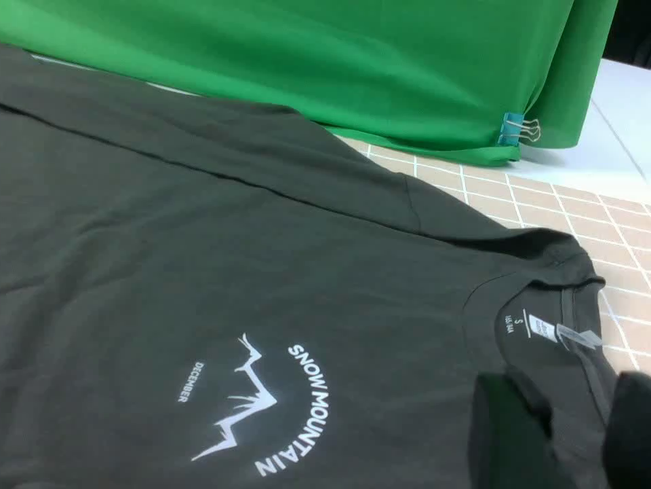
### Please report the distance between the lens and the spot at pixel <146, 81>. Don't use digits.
sixty-four centimetres

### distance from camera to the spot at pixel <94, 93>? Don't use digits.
fifty-eight centimetres

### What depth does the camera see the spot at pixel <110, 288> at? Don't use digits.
thirty-six centimetres

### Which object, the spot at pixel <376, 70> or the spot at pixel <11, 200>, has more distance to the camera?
the spot at pixel <376, 70>

